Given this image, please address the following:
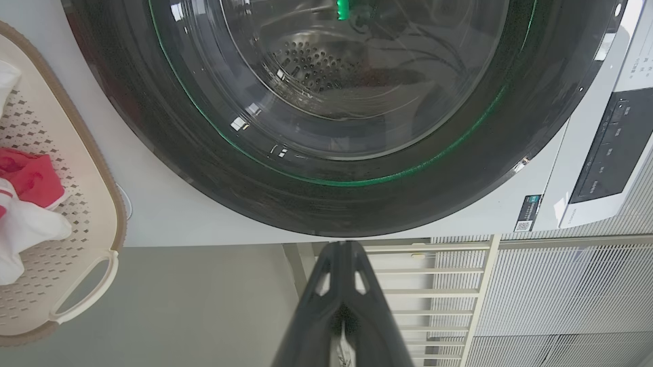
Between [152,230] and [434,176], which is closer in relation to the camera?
[434,176]

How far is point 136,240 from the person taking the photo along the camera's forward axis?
1.696ft

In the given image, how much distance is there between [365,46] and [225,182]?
0.217 metres

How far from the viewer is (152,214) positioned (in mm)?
483

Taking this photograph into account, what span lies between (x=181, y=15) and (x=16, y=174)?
256 mm

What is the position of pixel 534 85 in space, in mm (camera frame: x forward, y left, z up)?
(297, -193, 91)

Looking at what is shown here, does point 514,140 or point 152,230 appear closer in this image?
point 514,140

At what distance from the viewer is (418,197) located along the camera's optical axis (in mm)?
371

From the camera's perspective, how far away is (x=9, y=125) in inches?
14.83

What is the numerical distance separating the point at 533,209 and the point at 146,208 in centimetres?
53.0

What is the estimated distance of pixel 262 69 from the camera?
1.252 ft

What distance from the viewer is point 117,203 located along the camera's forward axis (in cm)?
44.0

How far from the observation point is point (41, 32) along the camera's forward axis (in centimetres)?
34.3

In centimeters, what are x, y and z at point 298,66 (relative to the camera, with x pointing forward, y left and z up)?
(37.9, 3.1, 13.1)

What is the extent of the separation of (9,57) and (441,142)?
1.494ft

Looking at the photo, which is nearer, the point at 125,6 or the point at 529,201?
the point at 125,6

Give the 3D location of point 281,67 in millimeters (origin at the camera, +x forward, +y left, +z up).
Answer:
(381, 50, 131)

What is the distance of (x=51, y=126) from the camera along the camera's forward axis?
389 mm

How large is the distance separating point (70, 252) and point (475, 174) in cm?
48.8

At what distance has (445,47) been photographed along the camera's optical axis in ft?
1.102

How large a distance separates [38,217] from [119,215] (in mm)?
93
